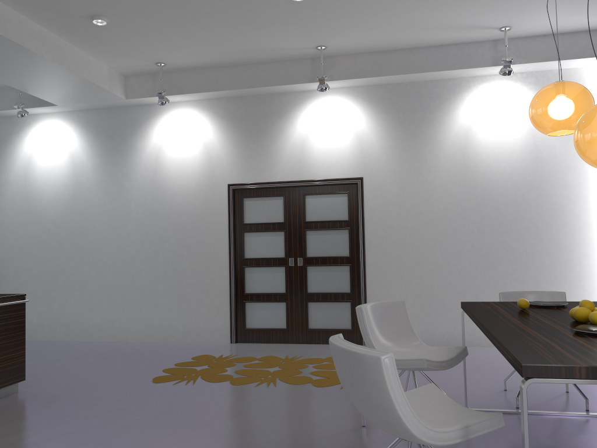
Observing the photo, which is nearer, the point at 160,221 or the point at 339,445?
the point at 339,445

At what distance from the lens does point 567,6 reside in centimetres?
505

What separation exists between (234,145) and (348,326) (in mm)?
2740

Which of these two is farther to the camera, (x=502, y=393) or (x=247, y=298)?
(x=247, y=298)

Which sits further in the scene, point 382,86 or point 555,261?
point 382,86

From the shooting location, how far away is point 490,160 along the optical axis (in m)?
6.10

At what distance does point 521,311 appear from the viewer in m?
3.15

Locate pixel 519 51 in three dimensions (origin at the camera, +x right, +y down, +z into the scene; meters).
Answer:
(2.47, -1.94, 5.80)

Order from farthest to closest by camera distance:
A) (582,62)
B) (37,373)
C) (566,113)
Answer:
1. (582,62)
2. (37,373)
3. (566,113)

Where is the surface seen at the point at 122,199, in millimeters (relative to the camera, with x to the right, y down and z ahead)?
(-2399, -330, 7057)

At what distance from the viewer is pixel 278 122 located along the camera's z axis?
6649 millimetres

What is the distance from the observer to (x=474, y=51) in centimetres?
590

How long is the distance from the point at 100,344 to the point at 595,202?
20.7 ft

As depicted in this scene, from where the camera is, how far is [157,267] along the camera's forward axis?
691 centimetres

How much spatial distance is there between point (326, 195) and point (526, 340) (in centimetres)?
444

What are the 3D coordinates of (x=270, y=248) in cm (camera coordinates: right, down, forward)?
(-36, 31, 664)

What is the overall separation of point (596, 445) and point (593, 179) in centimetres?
371

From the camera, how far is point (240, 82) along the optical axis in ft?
21.2

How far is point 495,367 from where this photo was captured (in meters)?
5.01

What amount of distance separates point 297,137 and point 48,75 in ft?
9.69

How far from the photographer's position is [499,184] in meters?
6.07

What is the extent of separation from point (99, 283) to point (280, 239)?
2608 mm

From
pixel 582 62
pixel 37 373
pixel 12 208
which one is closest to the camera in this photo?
pixel 37 373
